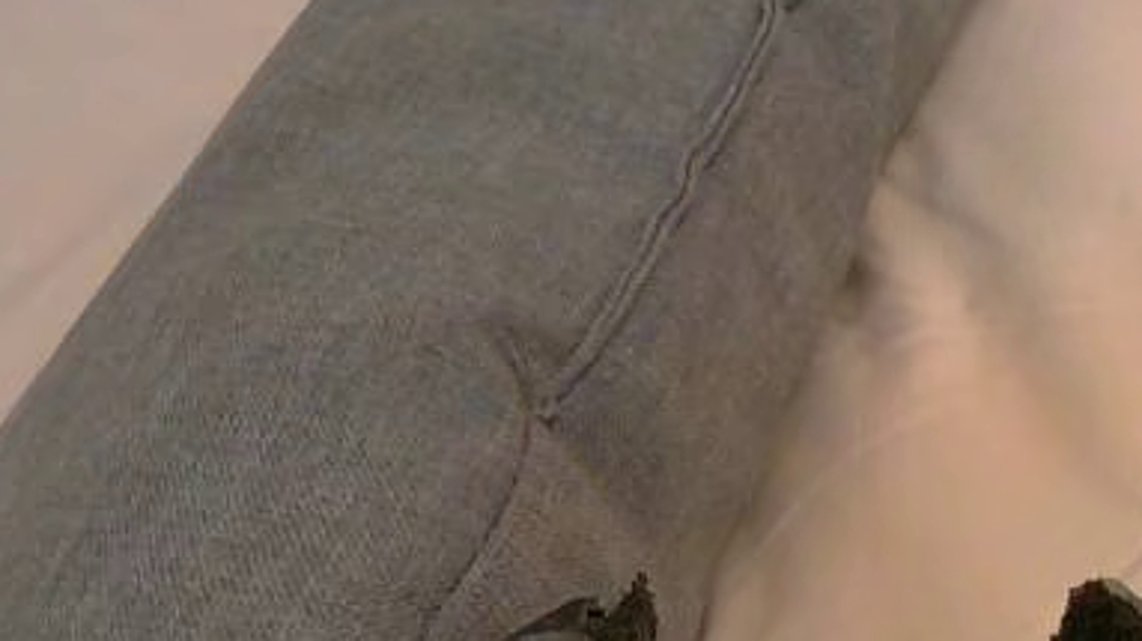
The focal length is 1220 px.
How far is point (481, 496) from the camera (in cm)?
16.5
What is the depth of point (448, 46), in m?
0.225
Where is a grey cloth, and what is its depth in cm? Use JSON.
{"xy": [442, 359], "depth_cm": 17.4}
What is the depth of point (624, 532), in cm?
20.0
